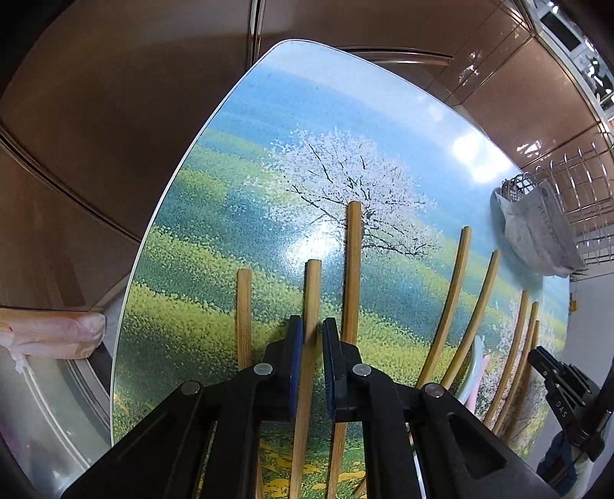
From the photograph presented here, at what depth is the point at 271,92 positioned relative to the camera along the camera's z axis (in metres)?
0.153

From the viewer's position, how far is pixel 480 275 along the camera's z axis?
0.170 m

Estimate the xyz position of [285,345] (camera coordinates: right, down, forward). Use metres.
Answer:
(-0.011, 0.035, 0.095)

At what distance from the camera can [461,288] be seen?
6.38 inches

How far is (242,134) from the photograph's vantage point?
0.141m

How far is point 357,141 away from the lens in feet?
0.530

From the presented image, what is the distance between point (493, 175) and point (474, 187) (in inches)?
2.38

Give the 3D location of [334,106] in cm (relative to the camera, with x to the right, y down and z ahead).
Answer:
(1.8, -12.8, 16.4)

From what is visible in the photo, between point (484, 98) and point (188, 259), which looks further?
point (484, 98)

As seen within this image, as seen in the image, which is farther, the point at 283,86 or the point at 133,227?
the point at 133,227

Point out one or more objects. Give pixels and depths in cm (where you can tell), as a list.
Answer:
- landscape-printed table [238,184]: 13.5 cm
- pink bag [50,329]

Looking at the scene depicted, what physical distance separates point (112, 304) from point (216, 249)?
60.2 centimetres

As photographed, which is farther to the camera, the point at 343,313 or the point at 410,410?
the point at 343,313

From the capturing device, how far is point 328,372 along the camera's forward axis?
3.31 inches

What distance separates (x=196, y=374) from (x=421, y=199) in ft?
0.644

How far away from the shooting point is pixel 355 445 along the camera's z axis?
123mm

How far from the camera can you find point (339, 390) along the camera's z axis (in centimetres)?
7.1

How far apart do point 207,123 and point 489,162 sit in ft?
0.981
